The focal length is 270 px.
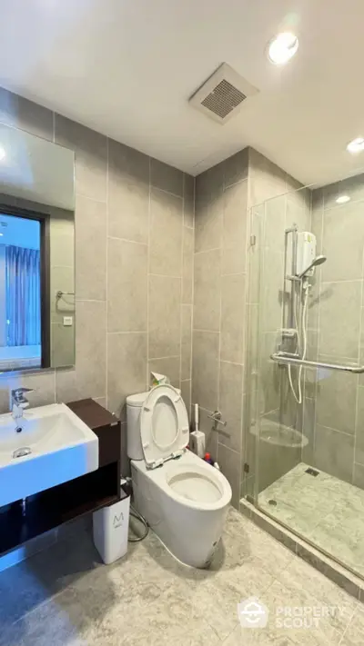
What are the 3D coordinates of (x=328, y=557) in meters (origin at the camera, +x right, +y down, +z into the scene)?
(0.77, 1.24, 1.41)

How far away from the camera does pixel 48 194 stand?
1.43 metres

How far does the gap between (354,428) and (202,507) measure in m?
1.38

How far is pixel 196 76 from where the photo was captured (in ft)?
3.95

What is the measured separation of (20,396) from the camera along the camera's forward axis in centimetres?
127

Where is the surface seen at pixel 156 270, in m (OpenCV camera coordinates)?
(-0.18, -0.37, 1.88)

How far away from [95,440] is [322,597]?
1.31 metres

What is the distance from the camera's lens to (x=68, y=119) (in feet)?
4.80

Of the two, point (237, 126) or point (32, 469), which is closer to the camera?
point (32, 469)

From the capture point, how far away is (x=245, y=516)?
1.77 metres

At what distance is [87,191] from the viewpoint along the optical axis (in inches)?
60.8

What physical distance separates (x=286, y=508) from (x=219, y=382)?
917 millimetres

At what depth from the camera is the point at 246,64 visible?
3.69 ft

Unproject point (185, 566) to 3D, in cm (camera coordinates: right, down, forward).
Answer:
(2, 127, 139)

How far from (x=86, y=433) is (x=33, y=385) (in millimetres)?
483

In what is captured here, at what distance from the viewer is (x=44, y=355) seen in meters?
1.45

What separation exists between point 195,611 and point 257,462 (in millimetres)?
893

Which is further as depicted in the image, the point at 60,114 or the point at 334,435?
the point at 334,435

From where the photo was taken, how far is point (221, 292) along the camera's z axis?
188 centimetres

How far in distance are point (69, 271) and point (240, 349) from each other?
3.76 feet

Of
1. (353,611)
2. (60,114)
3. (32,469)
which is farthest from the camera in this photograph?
(60,114)

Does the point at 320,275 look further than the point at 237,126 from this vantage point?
Yes

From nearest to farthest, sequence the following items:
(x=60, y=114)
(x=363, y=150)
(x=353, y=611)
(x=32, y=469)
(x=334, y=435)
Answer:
(x=32, y=469) → (x=353, y=611) → (x=60, y=114) → (x=363, y=150) → (x=334, y=435)
